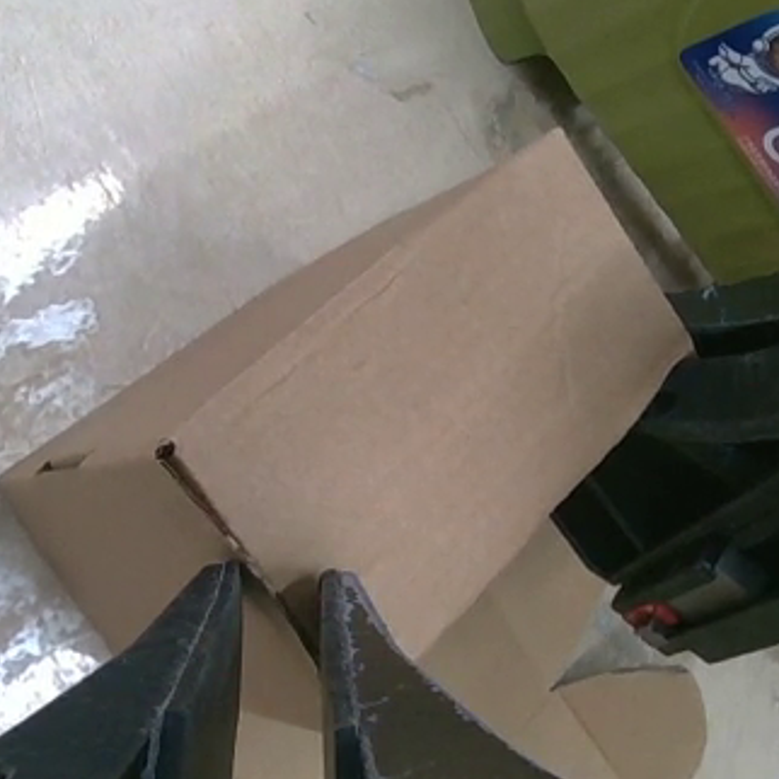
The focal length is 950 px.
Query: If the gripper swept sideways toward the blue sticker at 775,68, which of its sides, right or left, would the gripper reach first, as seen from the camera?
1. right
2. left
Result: 2
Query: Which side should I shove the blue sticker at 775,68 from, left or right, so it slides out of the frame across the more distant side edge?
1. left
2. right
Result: 2
